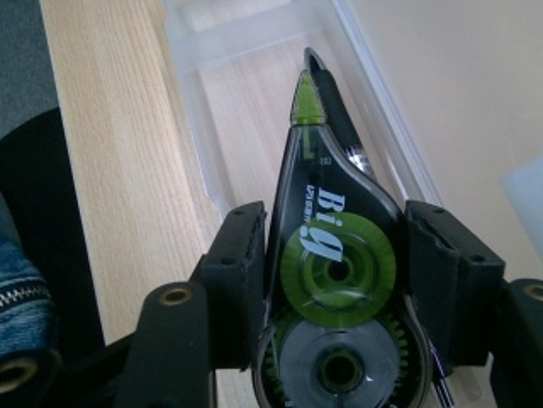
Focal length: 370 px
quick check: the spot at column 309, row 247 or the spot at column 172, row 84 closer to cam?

spot at column 309, row 247

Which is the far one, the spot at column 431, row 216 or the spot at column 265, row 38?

spot at column 265, row 38

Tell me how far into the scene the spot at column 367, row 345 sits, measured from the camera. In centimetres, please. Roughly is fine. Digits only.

9

